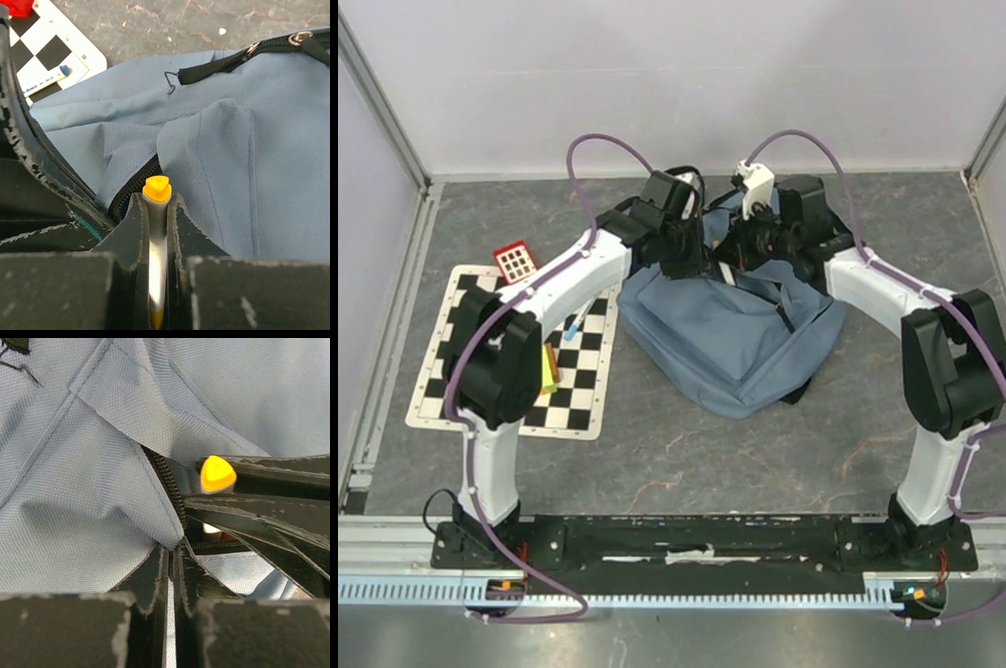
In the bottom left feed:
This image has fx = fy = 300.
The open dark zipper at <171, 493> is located 0.033 m from the end effector's fingertips.
